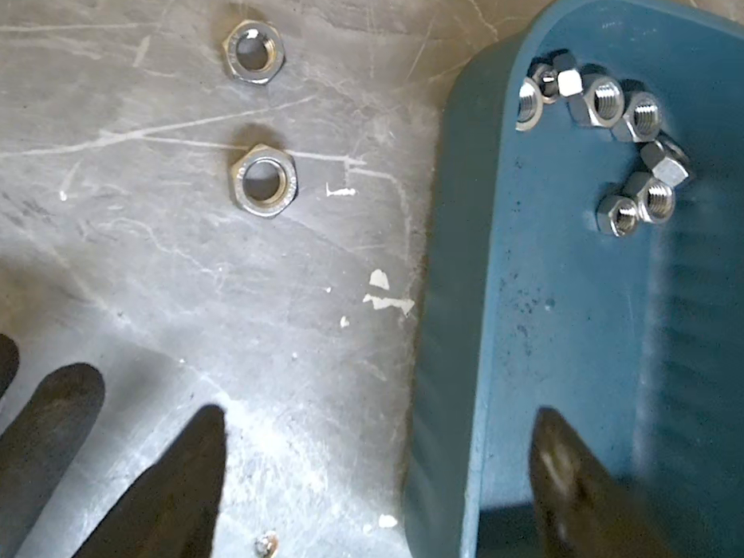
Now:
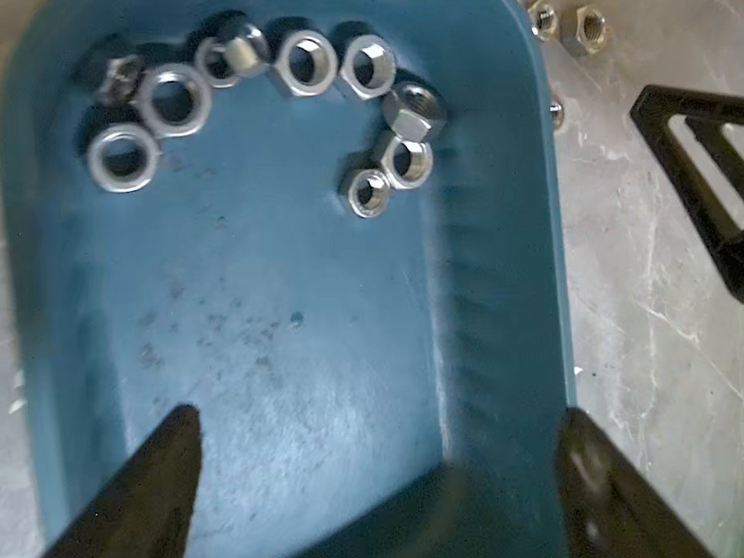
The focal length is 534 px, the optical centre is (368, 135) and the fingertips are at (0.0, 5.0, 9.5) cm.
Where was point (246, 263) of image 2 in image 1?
[526, 245]
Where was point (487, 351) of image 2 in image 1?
[695, 385]
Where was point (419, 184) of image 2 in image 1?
[660, 222]
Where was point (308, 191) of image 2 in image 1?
[573, 202]
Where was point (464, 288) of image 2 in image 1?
[679, 324]
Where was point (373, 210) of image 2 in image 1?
[624, 233]
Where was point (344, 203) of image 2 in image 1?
[600, 221]
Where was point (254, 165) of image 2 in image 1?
[544, 169]
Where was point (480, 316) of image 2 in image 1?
[692, 353]
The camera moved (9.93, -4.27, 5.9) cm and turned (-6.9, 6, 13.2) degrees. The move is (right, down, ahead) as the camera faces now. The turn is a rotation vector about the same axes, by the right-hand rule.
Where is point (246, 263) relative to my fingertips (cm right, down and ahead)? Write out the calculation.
Match in image 1: (526, 245)
Lens distortion: small
Corrected for the turn = (526, 245) rotated by (6.9, -6, -13.2) degrees = (478, 147)
Disparity in x = 478 − 246 = 232 px
Pixels from centre = 478 − 368 = 110 px
Depth = (focal length × move right − pixels from centre × move ahead) ÷ disparity = (534 × 9.93 − 110 × 5.9) ÷ 232 = (5302.62 − 649) ÷ 232 = 4653.62 ÷ 232 = 20.1 cm
Right of the camera ≈ -4.6 cm
Down from the camera ≈ 4.5 cm
From the fingertips = (right, down, depth) − fingertips = (-4.6, 4.5, 20.1) − (0.0, 5.0, 9.5) = (-4.6, -0.5, 10.6) cm
If I closed now, would that point be between the fingertips? no
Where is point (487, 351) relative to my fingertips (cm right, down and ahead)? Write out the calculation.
Match in image 1: (695, 385)
Lens distortion: small
Corrected for the turn = (695, 385) rotated by (6.9, -6, -13.2) degrees = (648, 233)
Disparity in x = 648 − 487 = 161 px
Pixels from centre = 648 − 368 = 280 px
Depth = (focal length × move right − pixels from centre × move ahead) ÷ disparity = (534 × 9.93 − 280 × 5.9) ÷ 161 = (5302.62 − 1652) ÷ 161 = 3650.62 ÷ 161 = 22.7 cm
Right of the camera ≈ 5.1 cm
Down from the camera ≈ 8.6 cm
From the fingertips = (right, down, depth) − fingertips = (5.1, 8.6, 22.7) − (0.0, 5.0, 9.5) = (5.1, 3.6, 13.2) cm
If I closed now, would that point be between the fingertips? no
